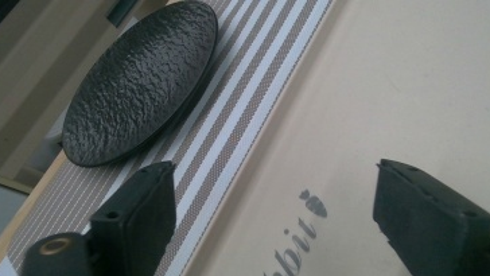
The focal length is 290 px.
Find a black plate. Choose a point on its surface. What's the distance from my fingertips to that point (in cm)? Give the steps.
Where the fingertips would meet: at (270, 180), depth ~ 11.4 cm
Black plate: at (136, 90), depth ~ 30.8 cm
Ahead = object depth - fingertip depth = 30.8 - 11.4 = 19.4 cm
Right of the fingertips ~ -12.5 cm
Down from the fingertips ~ -8.1 cm
Total distance = sqrt(ahead**2 + right**2 + down**2) = sqrt(19.4**2 + (-12.5)**2 + (-8.1)**2) = 24.5 cm
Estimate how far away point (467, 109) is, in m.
0.144
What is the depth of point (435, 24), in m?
0.176
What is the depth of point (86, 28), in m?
1.216
